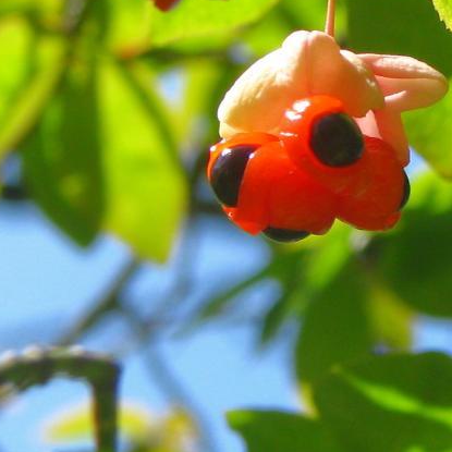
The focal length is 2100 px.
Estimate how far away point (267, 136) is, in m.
0.17
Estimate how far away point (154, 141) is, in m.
0.27
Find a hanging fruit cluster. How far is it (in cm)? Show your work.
Position in the image: (318, 138)
Endpoints: (222, 206), (425, 64)
Size in the image = √((425 − 222)² + (206 − 64)²) = 248 px
Actual size ≈ 2.0 cm
Distance = focal length × actual size / size in the image = 2100 × 2.0 / 248 = 16.9 cm
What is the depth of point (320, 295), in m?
0.27
